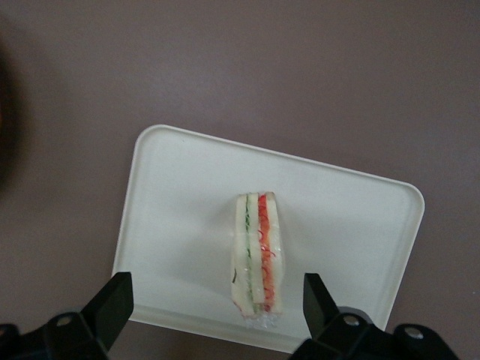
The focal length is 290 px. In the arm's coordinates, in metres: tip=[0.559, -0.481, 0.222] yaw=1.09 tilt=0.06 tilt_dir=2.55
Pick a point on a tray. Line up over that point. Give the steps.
Tray: at (350, 223)
Where the gripper would land: (230, 205)
Error right in the image ~ 0.158 m
Error up in the image ~ -0.026 m
Image right, in the arm's axes = (cos(yaw), sin(yaw)) = (cos(1.09), sin(1.09)) = (0.462, 0.887)
Image up, in the arm's axes = (-sin(yaw), cos(yaw)) = (-0.887, 0.462)
Move = error right * image right + error up * image up = 0.158 * (0.462, 0.887) + (-0.026) * (-0.887, 0.462) = (0.096, 0.128) m
Target = tip + move = (0.559, -0.481) + (0.096, 0.128) = (0.655, -0.353) m
Distance to move = sqrt(0.096**2 + 0.128**2) = 0.160 m
Already lined up (within 0.02 m)? 0.160 >= 0.02, so no
